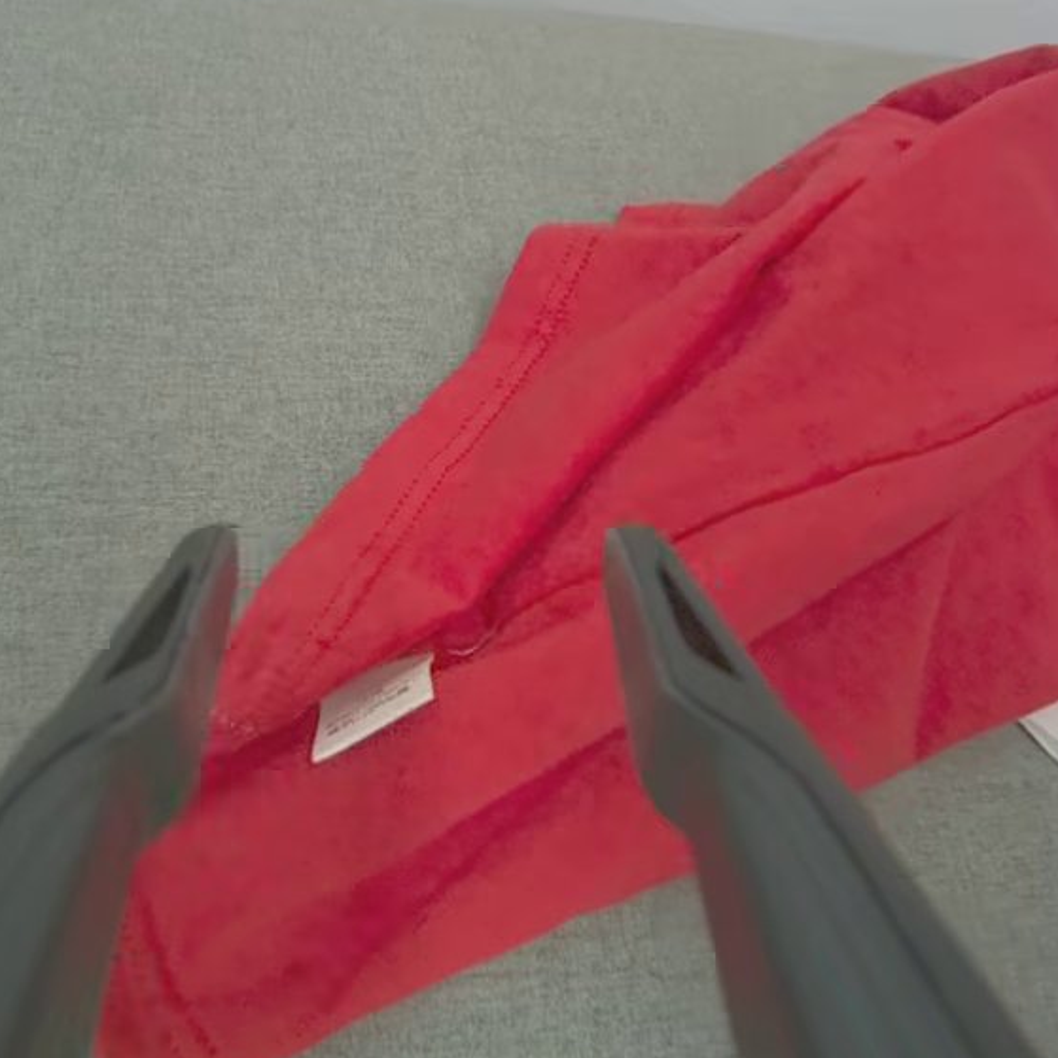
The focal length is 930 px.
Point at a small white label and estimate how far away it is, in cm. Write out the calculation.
Position in the image: (373, 701)
Edges: (315, 734), (431, 670)
Size in the image = √((431 - 315)² + (734 - 670)²) = 132 px
Actual size ≈ 2.5 cm
Distance = focal length × actual size / size in the image = 930 × 2.5 / 132 = 17.6 cm
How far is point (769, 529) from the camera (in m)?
0.185
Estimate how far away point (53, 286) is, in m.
0.244
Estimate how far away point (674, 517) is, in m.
0.191
